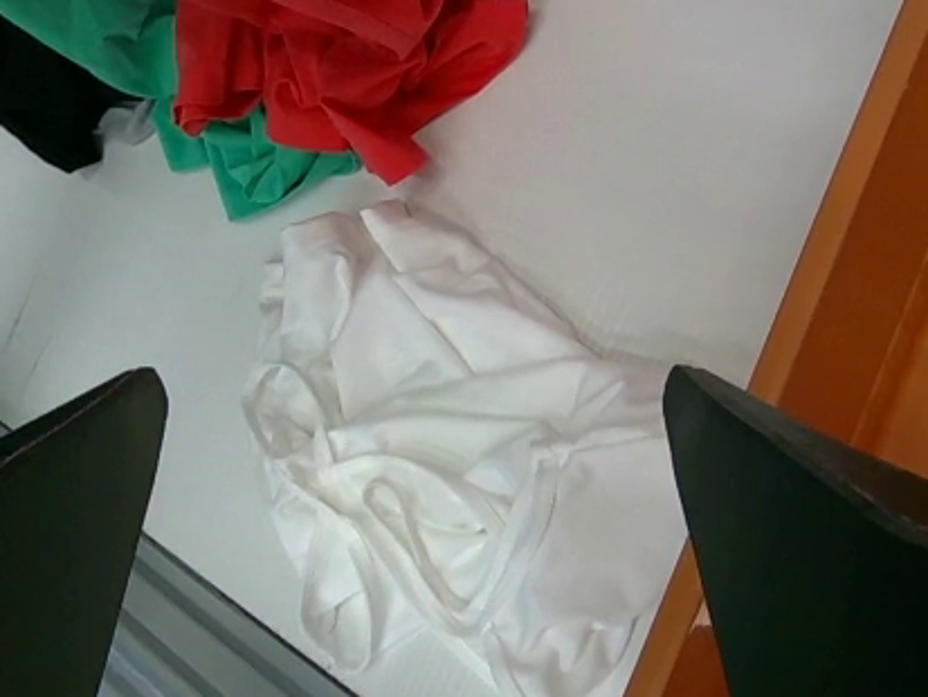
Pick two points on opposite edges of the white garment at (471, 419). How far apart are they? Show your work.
Actual span ≈ 18.2 cm
Edge pixels: (407, 635), (514, 280)
Span in the image = √((514 - 407)² + (635 - 280)²) = 371 px
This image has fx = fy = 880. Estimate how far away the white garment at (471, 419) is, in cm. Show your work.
Depth = focal length × actual span / span in the image = 880 × 18.2 / 371 = 43.2 cm
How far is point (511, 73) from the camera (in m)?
0.480
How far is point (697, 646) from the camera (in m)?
0.217
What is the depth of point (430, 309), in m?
0.440
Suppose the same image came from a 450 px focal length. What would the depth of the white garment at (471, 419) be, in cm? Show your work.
Depth = focal length × actual span / span in the image = 450 × 18.2 / 371 = 22.1 cm
